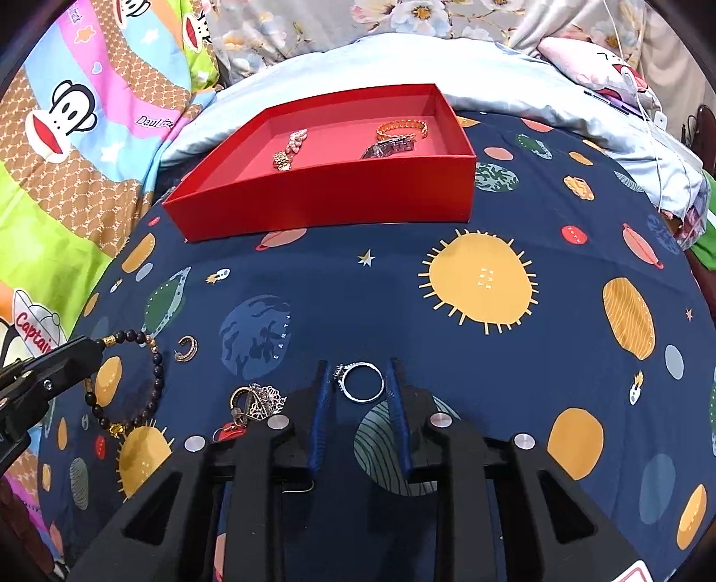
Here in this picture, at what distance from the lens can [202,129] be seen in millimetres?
378

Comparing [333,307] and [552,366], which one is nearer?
[552,366]

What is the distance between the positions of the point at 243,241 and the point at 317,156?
13.4 cm

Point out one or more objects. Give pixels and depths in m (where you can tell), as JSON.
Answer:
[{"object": "silver ring", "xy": [361, 384]}, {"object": "small ear cuff", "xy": [187, 349], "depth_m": 0.153}, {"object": "red charm", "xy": [232, 430]}, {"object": "planet-print cloth", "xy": [483, 278], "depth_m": 0.144}]

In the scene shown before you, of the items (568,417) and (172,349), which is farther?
(172,349)

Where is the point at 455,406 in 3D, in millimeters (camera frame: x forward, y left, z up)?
(110, -42, -46)

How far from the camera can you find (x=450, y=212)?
0.541 ft

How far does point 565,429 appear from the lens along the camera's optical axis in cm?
9.1

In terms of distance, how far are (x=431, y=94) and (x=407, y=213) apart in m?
0.234

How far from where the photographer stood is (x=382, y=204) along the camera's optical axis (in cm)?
16.7

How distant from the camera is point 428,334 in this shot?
0.433 ft

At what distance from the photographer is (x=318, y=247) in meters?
0.179

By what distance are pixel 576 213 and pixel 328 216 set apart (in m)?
0.195

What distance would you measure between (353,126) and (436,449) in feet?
1.170

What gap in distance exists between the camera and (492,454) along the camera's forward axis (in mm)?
64

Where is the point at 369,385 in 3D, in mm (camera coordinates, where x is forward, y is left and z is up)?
(124, -5, -38)

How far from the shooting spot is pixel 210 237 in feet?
0.685

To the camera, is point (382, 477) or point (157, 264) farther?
point (157, 264)
